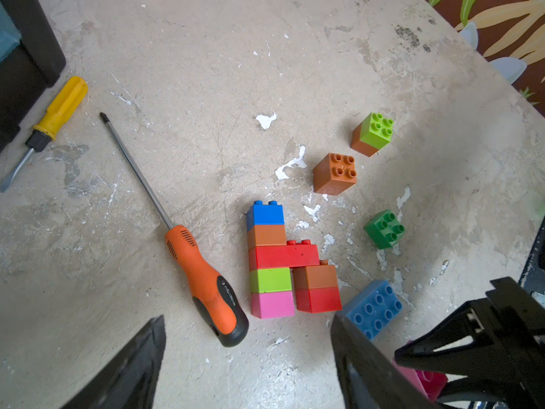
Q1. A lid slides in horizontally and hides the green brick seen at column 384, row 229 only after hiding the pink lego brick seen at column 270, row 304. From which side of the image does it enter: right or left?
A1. Left

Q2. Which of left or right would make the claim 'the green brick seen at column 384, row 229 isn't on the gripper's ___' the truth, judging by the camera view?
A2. Left

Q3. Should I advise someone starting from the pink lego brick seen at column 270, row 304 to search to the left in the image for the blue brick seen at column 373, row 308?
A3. No

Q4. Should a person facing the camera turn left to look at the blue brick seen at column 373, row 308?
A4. Yes

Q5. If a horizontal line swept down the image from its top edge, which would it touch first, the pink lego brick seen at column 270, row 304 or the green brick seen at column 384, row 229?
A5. The green brick

